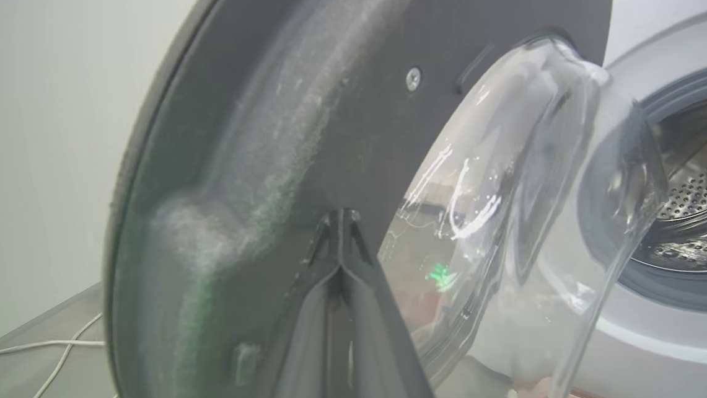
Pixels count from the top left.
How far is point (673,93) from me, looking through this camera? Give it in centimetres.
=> Its depth is about 33.9 centimetres.
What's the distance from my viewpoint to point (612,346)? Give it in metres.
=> Roughly 0.469 metres from the viewpoint.
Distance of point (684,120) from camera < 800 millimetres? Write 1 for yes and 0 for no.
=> 1
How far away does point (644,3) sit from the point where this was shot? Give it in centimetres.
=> 31.1 centimetres.
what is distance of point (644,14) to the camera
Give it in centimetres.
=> Looks like 31.5 centimetres.
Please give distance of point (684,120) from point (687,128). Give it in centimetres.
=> Close to 1.1 centimetres.
